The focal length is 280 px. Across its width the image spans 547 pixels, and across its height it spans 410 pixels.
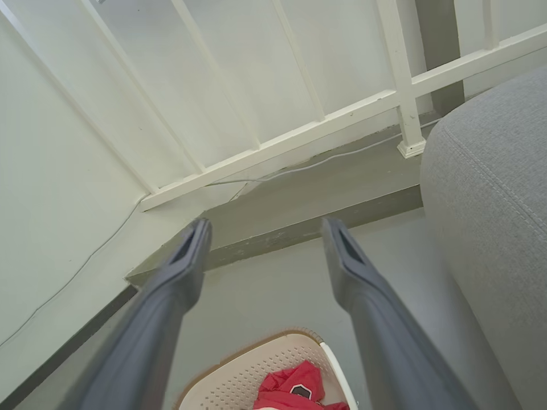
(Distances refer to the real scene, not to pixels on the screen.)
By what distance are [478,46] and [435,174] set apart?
0.67m

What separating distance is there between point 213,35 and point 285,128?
38.3 cm

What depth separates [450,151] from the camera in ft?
1.22

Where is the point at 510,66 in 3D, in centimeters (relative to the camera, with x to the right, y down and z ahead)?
(69.7, -40.6, 82.4)

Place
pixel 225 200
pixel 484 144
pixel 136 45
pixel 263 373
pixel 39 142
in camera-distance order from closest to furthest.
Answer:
pixel 484 144 → pixel 263 373 → pixel 39 142 → pixel 136 45 → pixel 225 200

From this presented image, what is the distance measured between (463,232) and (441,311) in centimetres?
25.5

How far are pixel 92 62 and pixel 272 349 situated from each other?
2.932ft

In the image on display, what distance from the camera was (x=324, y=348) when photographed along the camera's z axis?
408 millimetres

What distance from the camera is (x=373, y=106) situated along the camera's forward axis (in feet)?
2.35

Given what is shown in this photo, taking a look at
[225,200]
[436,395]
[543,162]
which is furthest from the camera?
[225,200]

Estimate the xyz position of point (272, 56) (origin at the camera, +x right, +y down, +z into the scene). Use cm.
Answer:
(-0.3, -47.5, 88.3)

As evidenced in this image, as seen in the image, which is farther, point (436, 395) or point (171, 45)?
point (171, 45)

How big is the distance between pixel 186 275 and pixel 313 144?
0.98 m

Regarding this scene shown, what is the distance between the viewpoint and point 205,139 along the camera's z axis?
1.06 meters

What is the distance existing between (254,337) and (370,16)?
93.5 cm

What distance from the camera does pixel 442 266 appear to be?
1.928 ft

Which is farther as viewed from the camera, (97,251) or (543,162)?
(97,251)

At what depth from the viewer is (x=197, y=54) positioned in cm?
87.4

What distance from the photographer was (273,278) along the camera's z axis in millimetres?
764

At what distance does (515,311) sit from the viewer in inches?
10.24

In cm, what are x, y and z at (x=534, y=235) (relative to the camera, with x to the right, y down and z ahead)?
(22.1, 2.6, 24.1)

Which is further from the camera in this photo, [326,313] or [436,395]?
[326,313]

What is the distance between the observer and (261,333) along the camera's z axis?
651 millimetres
